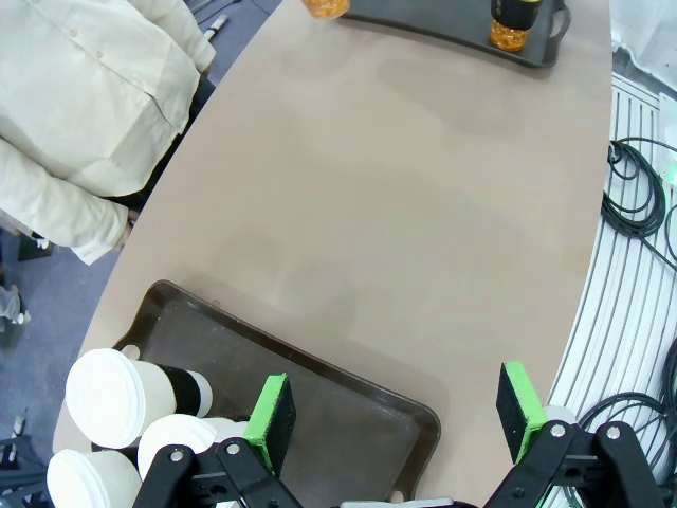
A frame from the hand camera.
Can you see whether pixel (62, 58) or pixel (646, 374) is farther from the camera? Pixel (646, 374).
Can you see whether pixel (471, 220) or pixel (255, 463) is farther from the camera? Pixel (471, 220).
Can you see whether pixel (152, 98) or pixel (451, 202) is farther from the camera? Pixel (152, 98).
Let me know the depth of pixel (185, 338). I need it in centimeters. Approximately 45.4 centimetres.
dist pixel (255, 463) to pixel (185, 338)? I need it in centimeters. Approximately 40.9 centimetres.
